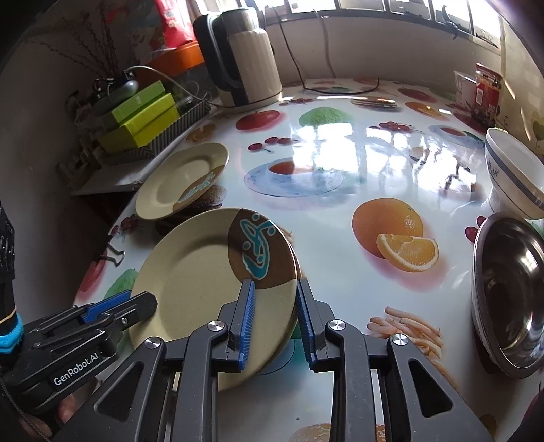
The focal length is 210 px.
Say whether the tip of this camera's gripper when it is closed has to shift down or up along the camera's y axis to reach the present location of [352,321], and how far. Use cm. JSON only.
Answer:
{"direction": "down", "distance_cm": 2.3}

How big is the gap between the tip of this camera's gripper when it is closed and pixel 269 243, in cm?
3.0

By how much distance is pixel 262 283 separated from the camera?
0.422 ft

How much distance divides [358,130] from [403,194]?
0.133 metres

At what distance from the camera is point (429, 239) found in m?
0.135

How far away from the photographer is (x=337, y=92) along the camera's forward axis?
0.358m

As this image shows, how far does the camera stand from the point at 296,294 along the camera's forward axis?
0.360ft

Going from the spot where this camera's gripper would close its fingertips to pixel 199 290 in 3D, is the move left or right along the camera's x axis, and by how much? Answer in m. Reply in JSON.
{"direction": "left", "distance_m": 0.056}

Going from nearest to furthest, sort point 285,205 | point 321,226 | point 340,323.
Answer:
point 340,323 < point 321,226 < point 285,205

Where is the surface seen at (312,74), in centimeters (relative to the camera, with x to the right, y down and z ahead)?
(12.3, -46.5, 48.7)

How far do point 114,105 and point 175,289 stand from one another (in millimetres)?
503

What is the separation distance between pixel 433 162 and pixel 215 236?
255mm

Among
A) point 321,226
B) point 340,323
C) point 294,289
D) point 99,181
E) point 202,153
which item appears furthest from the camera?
point 99,181

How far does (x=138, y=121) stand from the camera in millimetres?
346

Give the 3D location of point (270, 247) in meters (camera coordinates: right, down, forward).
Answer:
(-0.001, 0.011, 0.138)

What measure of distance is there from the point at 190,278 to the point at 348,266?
4.84 inches

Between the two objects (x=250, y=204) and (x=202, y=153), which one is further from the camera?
(x=202, y=153)

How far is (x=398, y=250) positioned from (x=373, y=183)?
0.253 ft

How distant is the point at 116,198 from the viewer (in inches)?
29.55

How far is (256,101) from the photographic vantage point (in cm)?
36.8

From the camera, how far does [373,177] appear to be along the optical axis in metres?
0.191

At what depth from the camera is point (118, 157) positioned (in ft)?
1.455

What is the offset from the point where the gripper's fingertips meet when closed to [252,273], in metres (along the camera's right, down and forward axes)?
(-0.014, -0.008, 0.008)

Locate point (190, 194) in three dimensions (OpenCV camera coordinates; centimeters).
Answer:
(-9.3, -4.2, 22.6)

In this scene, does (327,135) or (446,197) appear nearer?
(446,197)

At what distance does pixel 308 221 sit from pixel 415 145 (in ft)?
0.620

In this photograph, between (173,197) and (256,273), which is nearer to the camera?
(256,273)
